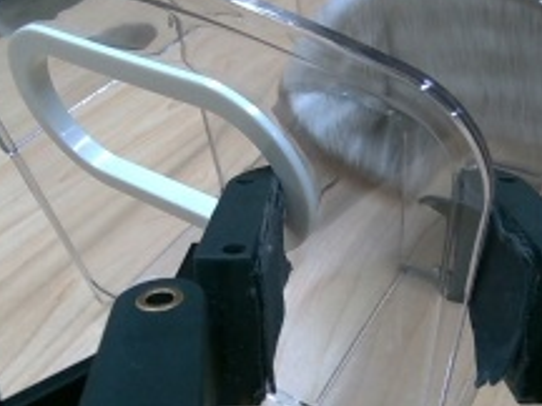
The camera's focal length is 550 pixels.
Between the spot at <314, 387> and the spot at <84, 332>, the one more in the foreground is the spot at <314, 387>.
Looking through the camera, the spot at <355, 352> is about 20.0 cm away.
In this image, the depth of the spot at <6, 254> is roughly 26.5 cm.
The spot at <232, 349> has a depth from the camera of 8.3 cm.
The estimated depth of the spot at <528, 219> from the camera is 8.3 cm.
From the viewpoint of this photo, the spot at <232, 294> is 8.0 cm away.
